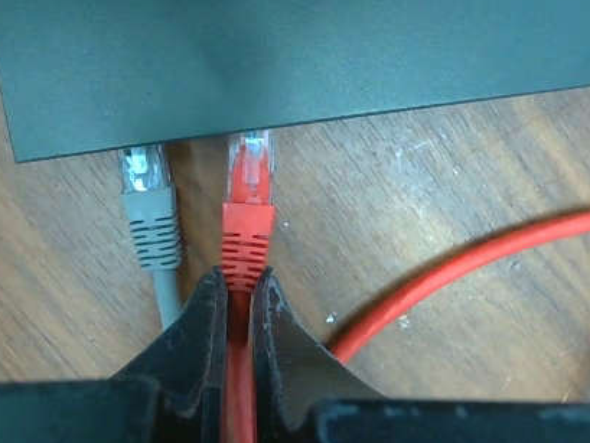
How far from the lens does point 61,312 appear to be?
16.4 cm

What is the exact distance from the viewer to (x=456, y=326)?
176 mm

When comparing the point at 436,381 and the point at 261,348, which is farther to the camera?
the point at 436,381

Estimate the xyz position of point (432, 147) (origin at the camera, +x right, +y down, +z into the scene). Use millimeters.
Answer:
(38, -21, 164)

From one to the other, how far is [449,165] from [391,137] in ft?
0.061

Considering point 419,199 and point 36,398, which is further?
point 419,199

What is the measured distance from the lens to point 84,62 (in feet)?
0.410

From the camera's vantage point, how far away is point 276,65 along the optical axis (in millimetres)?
130

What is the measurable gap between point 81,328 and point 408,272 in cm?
9.9

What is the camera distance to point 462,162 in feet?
0.543

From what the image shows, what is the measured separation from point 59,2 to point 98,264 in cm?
7.4

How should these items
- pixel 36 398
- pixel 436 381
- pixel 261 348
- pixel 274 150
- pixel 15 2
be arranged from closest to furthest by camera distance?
pixel 36 398, pixel 261 348, pixel 15 2, pixel 274 150, pixel 436 381

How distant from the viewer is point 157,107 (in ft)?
0.423

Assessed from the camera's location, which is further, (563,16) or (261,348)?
(563,16)

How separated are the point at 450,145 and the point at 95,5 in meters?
0.101

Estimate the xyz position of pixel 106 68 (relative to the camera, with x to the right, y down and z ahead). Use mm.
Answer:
(-43, -35, 126)

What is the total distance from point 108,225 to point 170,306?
0.098ft

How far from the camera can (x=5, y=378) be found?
0.167 metres

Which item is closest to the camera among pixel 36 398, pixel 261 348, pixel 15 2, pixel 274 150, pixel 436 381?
pixel 36 398

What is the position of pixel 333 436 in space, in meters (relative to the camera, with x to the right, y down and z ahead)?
(0.002, 0.012, 0.032)

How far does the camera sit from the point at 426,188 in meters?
0.166

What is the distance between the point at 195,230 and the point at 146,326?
0.033 m

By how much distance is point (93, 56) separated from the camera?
0.410 ft
